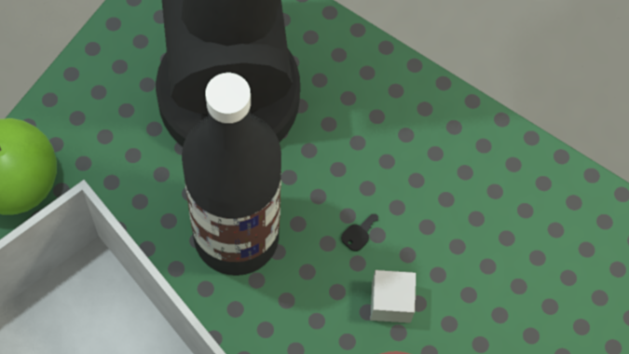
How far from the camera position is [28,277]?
117.2 cm

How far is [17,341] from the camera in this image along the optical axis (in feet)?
3.85

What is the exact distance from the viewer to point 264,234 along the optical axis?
112.9 cm

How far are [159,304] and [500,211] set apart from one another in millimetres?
316

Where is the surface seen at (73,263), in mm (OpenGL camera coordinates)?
(-211, -75, -1201)

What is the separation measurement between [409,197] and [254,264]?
156 millimetres

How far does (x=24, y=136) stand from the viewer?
1169mm

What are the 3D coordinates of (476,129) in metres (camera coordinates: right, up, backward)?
(0.148, 0.043, -1.263)

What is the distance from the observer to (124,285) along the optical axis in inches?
47.06

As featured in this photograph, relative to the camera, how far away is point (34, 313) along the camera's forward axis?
1184 millimetres

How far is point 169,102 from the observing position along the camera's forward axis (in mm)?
1225

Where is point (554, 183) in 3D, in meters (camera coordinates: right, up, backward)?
(0.217, -0.005, -1.247)

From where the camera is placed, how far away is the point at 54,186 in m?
1.23

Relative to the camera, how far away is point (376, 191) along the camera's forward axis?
1.24 meters
